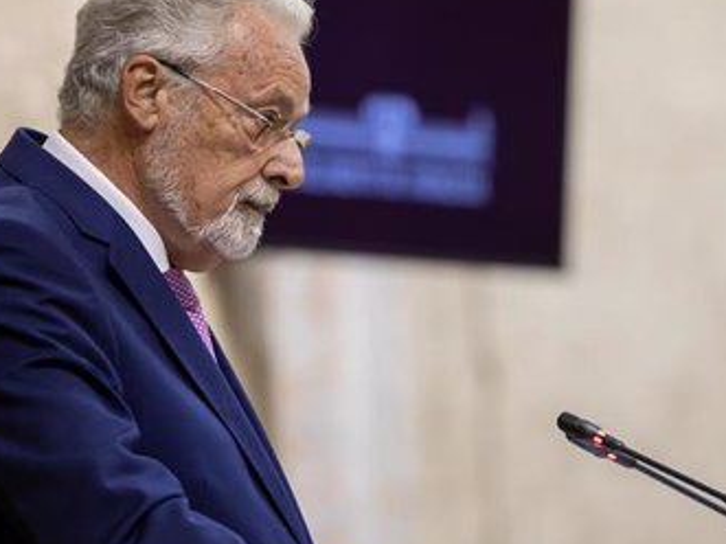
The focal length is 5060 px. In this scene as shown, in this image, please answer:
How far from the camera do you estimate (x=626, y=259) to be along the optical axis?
1846 centimetres

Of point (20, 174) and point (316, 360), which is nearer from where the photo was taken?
point (20, 174)

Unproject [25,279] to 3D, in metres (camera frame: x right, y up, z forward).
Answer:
(-0.41, -0.01, 6.13)

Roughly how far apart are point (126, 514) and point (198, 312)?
139cm

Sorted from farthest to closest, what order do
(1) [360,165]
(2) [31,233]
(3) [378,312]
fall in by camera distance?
1. (3) [378,312]
2. (1) [360,165]
3. (2) [31,233]

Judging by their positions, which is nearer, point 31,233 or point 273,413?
point 31,233

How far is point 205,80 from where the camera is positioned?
7.01 meters

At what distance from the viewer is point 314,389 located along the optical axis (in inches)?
636

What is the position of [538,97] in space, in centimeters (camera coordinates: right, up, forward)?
(52, 51, 1494)

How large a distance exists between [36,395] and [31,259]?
0.31m

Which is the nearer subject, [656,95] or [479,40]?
[479,40]

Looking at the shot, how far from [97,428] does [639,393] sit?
12489 millimetres

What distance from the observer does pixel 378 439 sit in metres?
16.7

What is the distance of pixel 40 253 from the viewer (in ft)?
20.4

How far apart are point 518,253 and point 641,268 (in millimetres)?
3679

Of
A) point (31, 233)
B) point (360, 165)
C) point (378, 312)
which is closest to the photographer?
point (31, 233)

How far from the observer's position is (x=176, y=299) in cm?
683

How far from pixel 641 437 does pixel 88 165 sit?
1138cm

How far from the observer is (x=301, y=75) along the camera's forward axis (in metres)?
7.16

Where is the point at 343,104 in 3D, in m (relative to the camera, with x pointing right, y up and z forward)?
(-0.05, 0.46, 13.95)

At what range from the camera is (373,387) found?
1673cm

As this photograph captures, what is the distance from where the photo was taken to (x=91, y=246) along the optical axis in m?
6.54

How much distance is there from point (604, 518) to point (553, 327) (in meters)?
0.70
